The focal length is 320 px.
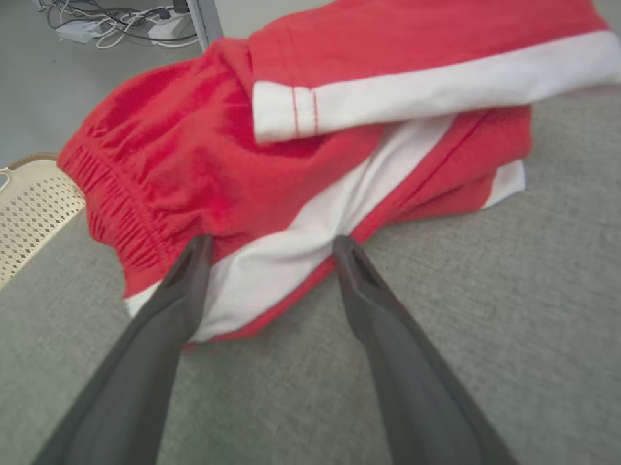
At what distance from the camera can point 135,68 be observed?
0.98 meters

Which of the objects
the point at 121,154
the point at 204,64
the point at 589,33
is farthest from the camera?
the point at 204,64

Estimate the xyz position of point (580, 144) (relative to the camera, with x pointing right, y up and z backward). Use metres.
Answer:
(0.106, 0.035, -0.130)

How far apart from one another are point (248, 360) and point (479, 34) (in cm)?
11.9

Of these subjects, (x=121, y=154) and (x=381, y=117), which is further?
(x=121, y=154)

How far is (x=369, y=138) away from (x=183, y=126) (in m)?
0.07

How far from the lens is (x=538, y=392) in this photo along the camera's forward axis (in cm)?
8.7

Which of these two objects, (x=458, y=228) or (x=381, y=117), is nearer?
(x=381, y=117)

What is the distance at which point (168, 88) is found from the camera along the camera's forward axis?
143mm

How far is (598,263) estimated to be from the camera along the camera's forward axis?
103mm

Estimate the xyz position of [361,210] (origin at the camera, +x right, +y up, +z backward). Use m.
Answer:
(0.016, 0.007, -0.103)

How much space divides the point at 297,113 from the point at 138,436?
0.270 ft

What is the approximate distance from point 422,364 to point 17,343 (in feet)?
0.49

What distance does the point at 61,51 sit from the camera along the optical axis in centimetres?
112.9

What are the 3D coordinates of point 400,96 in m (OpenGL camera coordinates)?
(0.024, 0.037, -0.088)

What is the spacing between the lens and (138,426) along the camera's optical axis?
0.06 metres

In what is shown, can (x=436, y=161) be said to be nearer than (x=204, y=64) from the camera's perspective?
Yes

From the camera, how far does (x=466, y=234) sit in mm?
113

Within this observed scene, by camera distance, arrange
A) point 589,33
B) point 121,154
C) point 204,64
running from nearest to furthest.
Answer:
point 589,33 → point 121,154 → point 204,64

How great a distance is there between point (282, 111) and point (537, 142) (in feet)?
0.36

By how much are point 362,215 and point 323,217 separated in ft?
0.04

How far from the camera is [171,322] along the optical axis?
0.233 feet

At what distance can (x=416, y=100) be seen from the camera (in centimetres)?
8.8
